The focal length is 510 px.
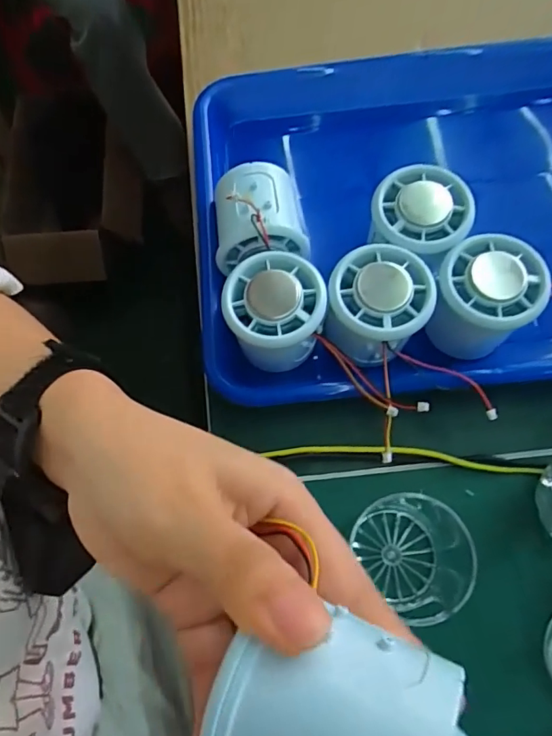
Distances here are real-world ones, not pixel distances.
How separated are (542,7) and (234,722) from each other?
0.617m

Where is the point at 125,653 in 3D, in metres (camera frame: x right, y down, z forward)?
(-0.106, 0.202, 0.348)

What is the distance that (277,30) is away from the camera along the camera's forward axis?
44.5 cm

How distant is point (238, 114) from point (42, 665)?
0.373 m

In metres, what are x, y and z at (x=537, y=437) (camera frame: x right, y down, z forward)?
(0.157, 0.042, 0.308)

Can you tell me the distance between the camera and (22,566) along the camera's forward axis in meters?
0.218

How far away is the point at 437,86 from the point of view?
374mm

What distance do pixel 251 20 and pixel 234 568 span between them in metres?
0.459

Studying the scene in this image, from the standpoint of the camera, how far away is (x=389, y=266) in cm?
27.8

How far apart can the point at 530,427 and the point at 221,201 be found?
231mm

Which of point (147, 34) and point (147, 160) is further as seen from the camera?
point (147, 34)

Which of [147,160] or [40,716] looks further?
[147,160]

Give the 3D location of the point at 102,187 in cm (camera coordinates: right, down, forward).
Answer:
(-38.2, -39.7, 111.1)

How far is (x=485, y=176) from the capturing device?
367 millimetres

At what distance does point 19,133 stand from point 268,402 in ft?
3.415

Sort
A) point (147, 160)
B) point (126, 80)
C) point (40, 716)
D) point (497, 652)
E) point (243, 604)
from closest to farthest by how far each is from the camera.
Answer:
1. point (243, 604)
2. point (40, 716)
3. point (497, 652)
4. point (126, 80)
5. point (147, 160)

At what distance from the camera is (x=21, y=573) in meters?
0.218

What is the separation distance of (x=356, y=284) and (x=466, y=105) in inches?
8.09

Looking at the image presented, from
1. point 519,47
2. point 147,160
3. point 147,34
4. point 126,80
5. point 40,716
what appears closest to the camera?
point 40,716

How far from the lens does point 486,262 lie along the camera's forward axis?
27.8cm

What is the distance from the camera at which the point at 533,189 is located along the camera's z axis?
361mm

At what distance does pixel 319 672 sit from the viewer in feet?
0.408
